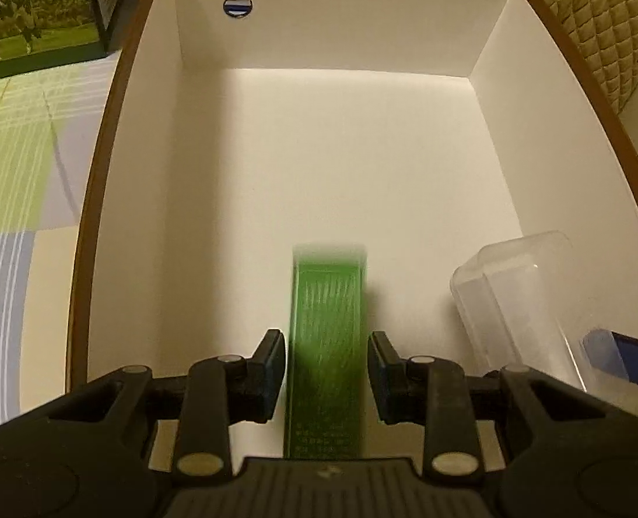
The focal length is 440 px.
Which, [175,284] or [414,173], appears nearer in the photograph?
[175,284]

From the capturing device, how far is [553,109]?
236mm

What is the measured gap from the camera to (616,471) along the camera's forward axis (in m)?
0.05

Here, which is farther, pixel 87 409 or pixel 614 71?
pixel 614 71

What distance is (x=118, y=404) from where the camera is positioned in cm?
7.8

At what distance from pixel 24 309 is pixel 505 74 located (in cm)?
36.9

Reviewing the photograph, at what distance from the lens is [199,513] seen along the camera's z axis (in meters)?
0.05

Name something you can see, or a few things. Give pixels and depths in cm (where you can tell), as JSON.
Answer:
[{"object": "green box", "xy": [326, 331], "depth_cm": 14.4}, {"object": "clear case", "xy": [514, 297]}]

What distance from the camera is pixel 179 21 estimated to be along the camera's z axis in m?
0.26

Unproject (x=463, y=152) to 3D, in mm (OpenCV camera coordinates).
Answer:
(108, -79, 306)

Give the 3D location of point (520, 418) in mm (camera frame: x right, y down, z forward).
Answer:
(39, 32, 75)

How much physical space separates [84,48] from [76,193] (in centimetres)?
13.8

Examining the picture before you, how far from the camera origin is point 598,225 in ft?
0.68

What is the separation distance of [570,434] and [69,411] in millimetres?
96

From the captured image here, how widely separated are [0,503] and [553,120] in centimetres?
30.1

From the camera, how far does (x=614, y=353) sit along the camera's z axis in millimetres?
148

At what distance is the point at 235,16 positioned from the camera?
26.3 centimetres

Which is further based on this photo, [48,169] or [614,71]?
[614,71]
